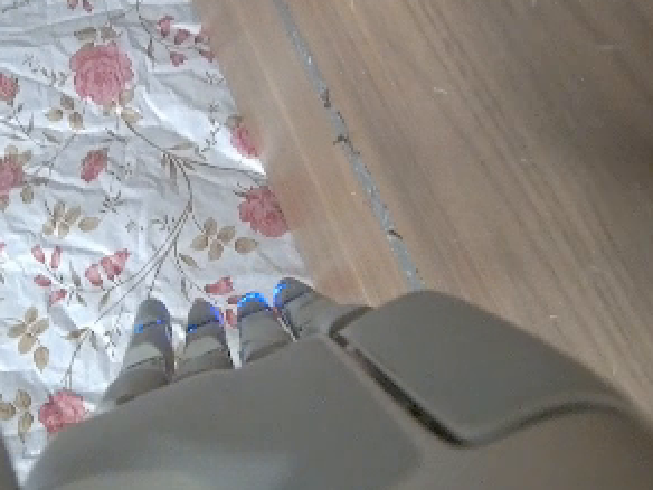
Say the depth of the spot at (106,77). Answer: 23.4in
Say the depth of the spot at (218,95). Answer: 23.9in
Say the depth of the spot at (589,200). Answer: 6.6in
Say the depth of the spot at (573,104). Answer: 6.2in
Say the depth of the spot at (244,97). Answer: 20.9in
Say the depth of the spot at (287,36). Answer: 13.4in
